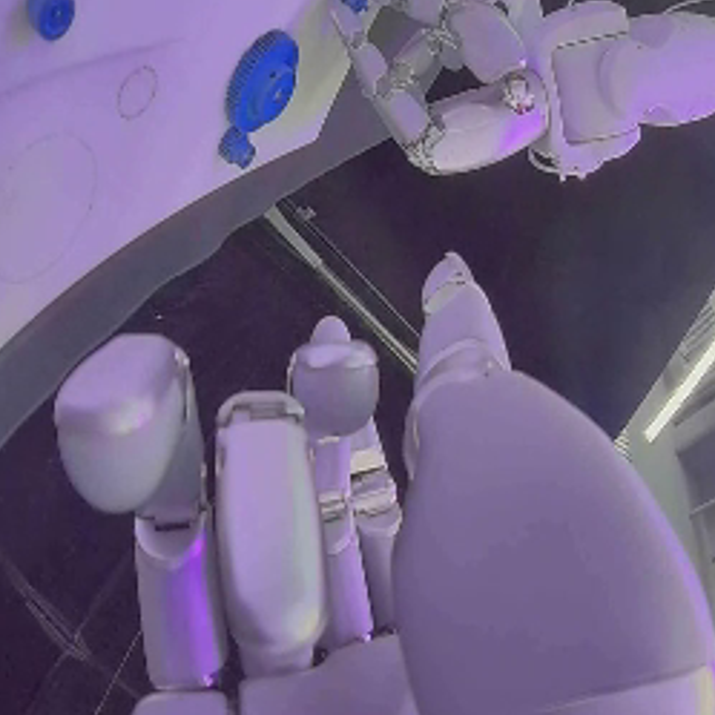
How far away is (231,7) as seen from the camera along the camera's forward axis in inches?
7.17

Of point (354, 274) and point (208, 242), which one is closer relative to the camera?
point (208, 242)

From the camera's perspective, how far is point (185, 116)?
0.701 feet

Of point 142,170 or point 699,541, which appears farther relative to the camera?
point 699,541

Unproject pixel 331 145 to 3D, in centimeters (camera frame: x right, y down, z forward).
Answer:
(-4.0, -22.3, 48.9)

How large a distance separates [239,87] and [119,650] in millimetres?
723

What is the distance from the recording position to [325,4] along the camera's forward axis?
0.254 metres

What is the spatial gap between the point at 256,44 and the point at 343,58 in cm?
14.9

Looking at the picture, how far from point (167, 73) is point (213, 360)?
0.659m

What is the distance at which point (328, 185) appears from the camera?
1.073 metres

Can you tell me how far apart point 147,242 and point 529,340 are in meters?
1.155

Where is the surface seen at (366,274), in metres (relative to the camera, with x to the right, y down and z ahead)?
(0.022, -0.192, 1.112)

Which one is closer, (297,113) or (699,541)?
(297,113)

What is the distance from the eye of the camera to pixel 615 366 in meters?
1.145

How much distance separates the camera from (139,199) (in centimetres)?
22.2

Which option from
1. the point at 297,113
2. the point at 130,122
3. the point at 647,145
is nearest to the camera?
the point at 130,122

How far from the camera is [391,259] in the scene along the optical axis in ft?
3.646

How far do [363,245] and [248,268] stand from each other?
0.364 m

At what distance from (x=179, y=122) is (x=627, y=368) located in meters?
1.414

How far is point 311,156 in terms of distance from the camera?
1.494 ft

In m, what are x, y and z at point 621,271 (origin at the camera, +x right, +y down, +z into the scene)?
(0.844, -0.246, 1.051)

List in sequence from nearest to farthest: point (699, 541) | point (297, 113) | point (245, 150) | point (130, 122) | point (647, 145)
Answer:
1. point (130, 122)
2. point (245, 150)
3. point (297, 113)
4. point (647, 145)
5. point (699, 541)

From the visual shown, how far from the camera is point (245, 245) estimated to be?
880 millimetres
